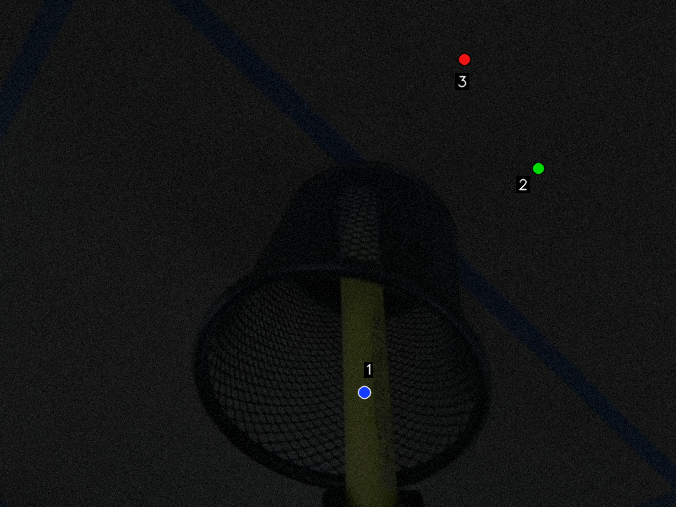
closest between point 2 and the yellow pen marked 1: yellow pen marked 1
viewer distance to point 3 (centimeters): 18.8
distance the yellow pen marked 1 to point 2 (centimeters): 11.8
